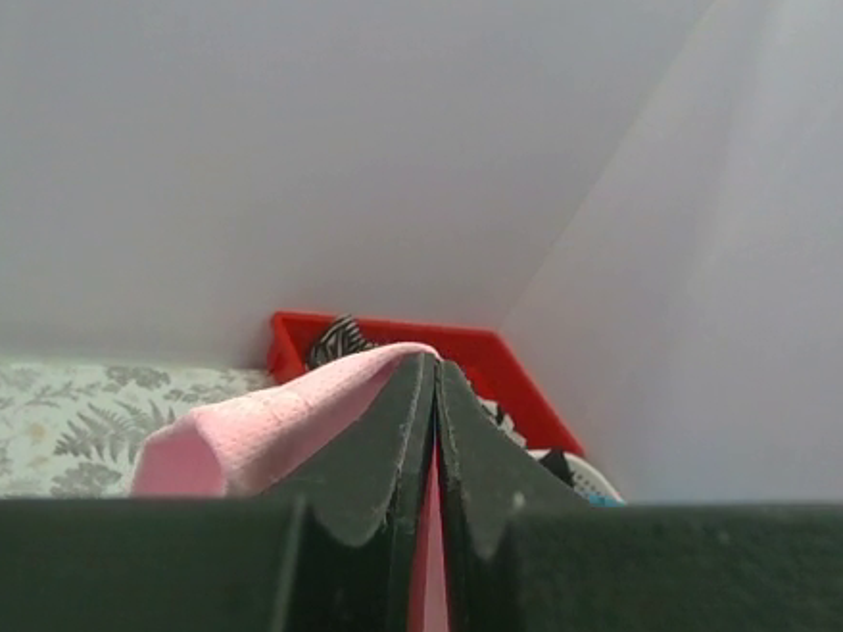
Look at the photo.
The side-to-side move that centers the gripper on the pink cloth near 279,419 is 3 cm to the left.
The pink cloth near 279,419 has a depth from the camera of 15 cm.
